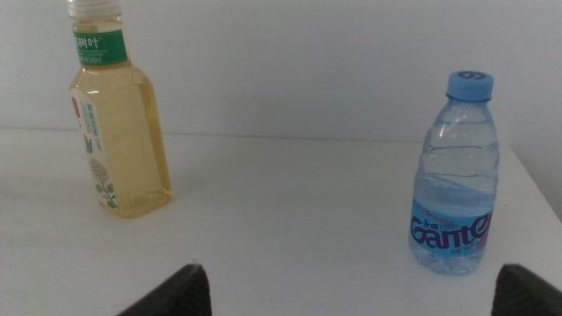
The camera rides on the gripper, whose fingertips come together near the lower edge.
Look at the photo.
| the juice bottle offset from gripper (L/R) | 7.6 in to the left |
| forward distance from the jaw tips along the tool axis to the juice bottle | 11.7 in |
